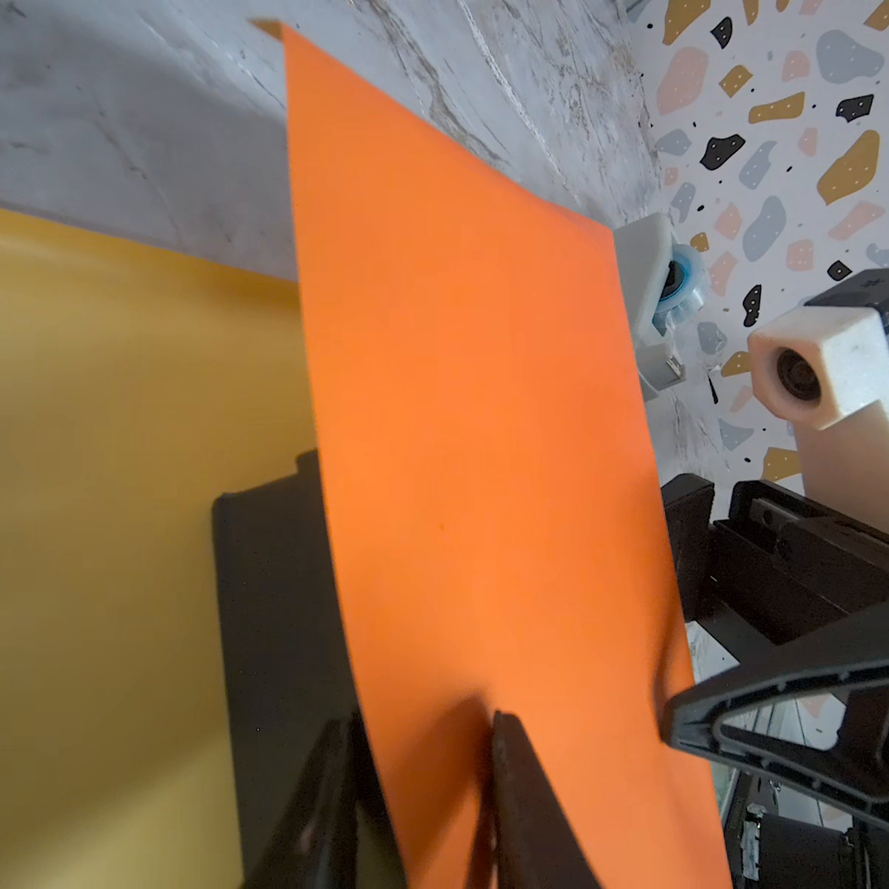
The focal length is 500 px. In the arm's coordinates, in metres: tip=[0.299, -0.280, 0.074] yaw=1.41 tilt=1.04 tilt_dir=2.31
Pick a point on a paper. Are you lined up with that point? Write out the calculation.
Paper: pixel (504, 569)
Where the gripper would land if lowered straight down: (265, 706)
Gap right in the image ≈ 0.006 m
Gap up in the image ≈ 0.030 m
Image right, in the arm's axes = (cos(yaw), sin(yaw)) = (cos(1.41), sin(1.41)) = (0.160, 0.987)
Image up, in the arm's axes = (-sin(yaw), cos(yaw)) = (-0.987, 0.160)
Move = gap right × image right + gap up × image up = 0.006 × (0.160, 0.987) + 0.030 × (-0.987, 0.160) = (-0.029, 0.011) m
Target = tip + move = (0.299, -0.280) + (-0.029, 0.011) = (0.270, -0.269) m
Length of the move = √((-0.029)² + 0.011²) = 0.031 m
Lined up (within 0.02 m)? 0.031 ≥ 0.02, so no
